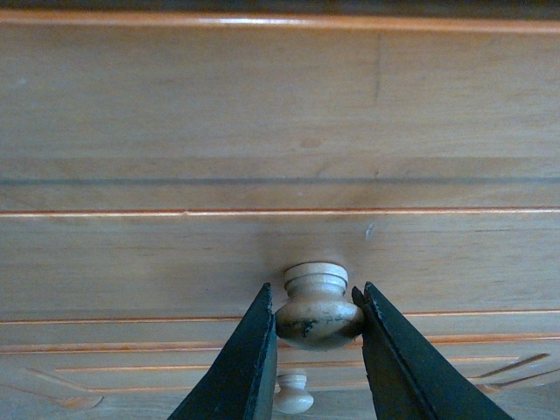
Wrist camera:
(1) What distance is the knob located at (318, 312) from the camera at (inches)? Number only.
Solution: 3.3
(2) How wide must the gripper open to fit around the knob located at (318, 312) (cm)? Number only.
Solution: 1.9
